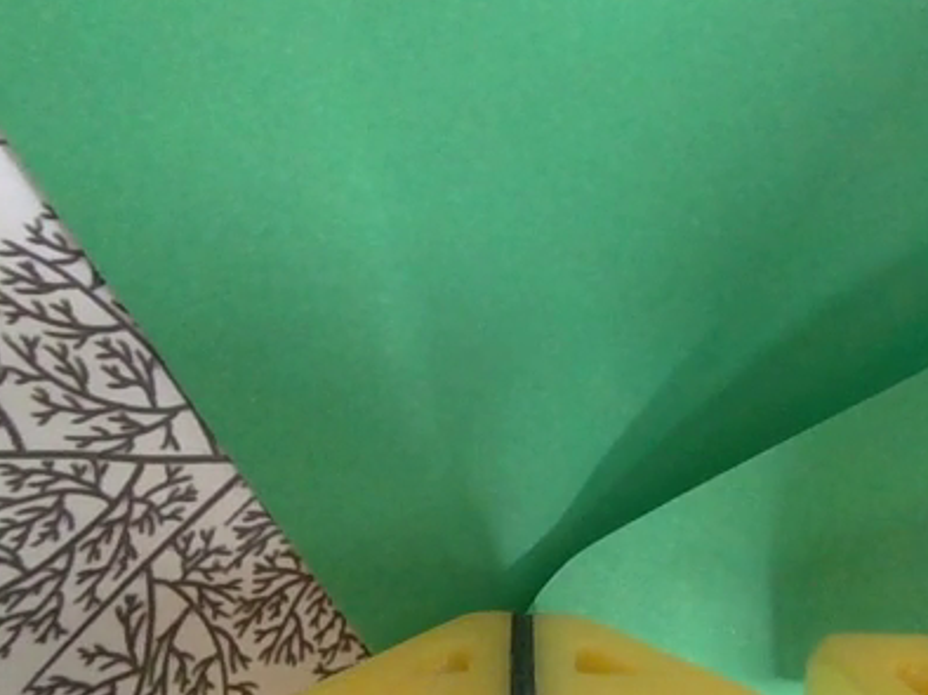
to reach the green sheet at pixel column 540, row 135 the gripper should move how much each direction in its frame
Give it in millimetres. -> 2 millimeters right / 49 millimeters up / 21 millimeters forward
